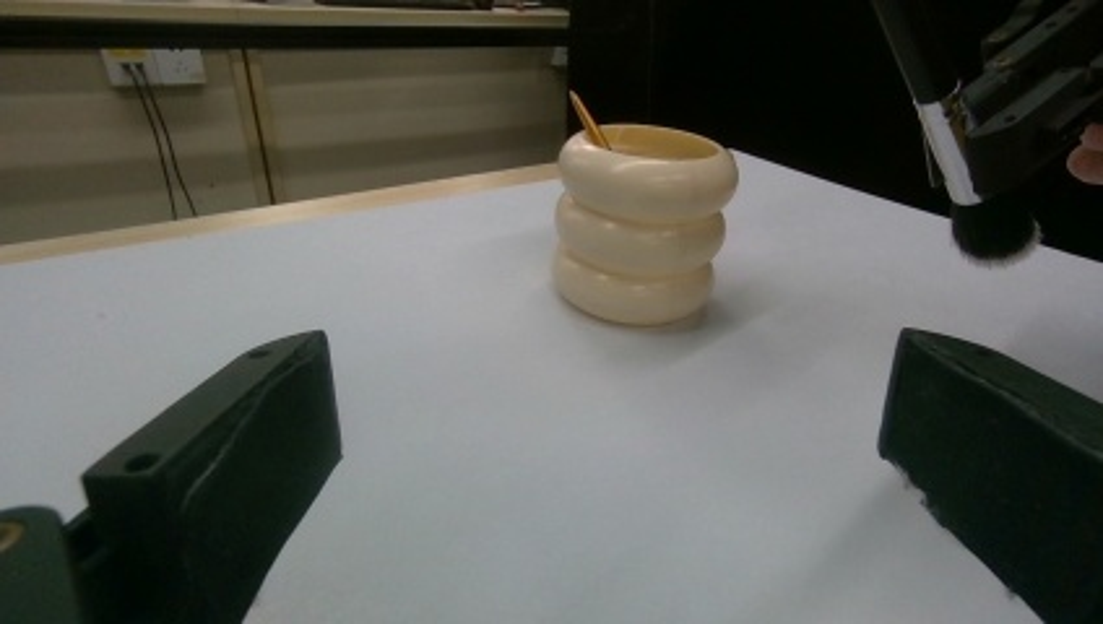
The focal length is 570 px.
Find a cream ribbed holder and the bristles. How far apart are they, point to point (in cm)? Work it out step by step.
Cream ribbed holder: at (641, 224), depth ~ 30.5 cm
Bristles: at (995, 232), depth ~ 19.3 cm
Offset in the image plane ~ 10.6 cm
Depth offset = 30.5 - 19.3 = 11.2 cm
Total distance = sqrt(offset in the image plane**2 + depth offset**2) = sqrt(10.6**2 + 11.2**2) = 15.4 cm
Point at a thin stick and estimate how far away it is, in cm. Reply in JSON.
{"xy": [589, 120], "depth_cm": 33.1}
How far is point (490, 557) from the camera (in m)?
0.198
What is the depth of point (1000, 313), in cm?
38.0
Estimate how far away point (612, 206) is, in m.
0.301
